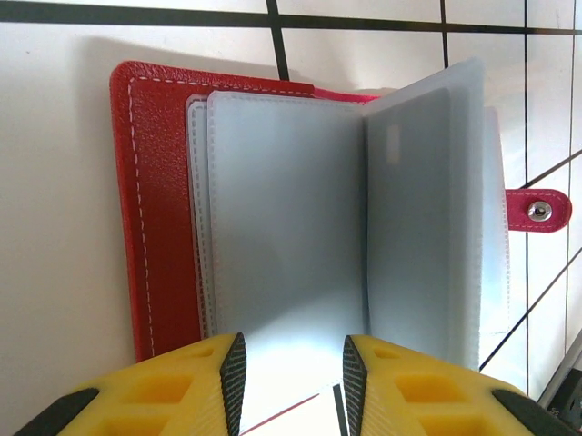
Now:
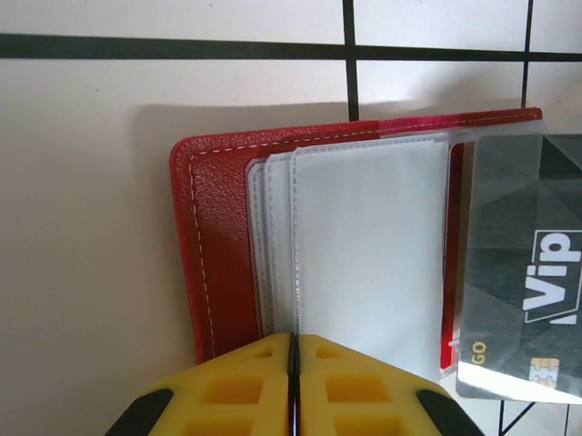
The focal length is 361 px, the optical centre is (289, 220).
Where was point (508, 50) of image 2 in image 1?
[426, 21]
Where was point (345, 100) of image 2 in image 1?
[274, 64]
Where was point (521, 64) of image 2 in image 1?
[440, 34]
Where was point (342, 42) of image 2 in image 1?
[265, 11]
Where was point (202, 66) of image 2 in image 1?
[134, 32]
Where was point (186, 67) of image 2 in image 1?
[120, 32]
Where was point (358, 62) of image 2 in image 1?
[283, 30]
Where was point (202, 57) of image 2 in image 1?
[134, 23]
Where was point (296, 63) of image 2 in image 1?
[224, 30]
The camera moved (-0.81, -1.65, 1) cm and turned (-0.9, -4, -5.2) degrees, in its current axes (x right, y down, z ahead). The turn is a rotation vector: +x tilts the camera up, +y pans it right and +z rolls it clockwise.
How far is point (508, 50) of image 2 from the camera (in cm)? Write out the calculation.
In image 1: (426, 21)
Lens distortion: small
Corrected for the turn = (426, 21) rotated by (0.9, 4, 5.2) degrees = (476, 22)
Parallax in x = 476 - 508 = -32 px
Pixels from centre = 476 - 289 = 187 px
Depth = (focal length * move right - pixels from centre * move ahead) / parallax = (361 * (-0.81) - 187 * 1) / (-32) = (-292.41 - 187) / (-32) = -479.41 / (-32) = 15.0 cm
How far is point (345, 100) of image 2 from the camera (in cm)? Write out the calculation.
In image 1: (274, 64)
Lens distortion: small
Corrected for the turn = (274, 64) rotated by (0.9, 4, 5.2) degrees = (314, 58)
Parallax in y = 58 - 100 = -42 px
Pixels from centre = 58 - 220 = -162 px
Depth = (focal length * move down - pixels from centre * move ahead) / parallax = (361 * (-1.65) - (-162) * 1) / (-42) = (-595.65 - (-162)) / (-42) = -433.65 / (-42) = 10.3 cm
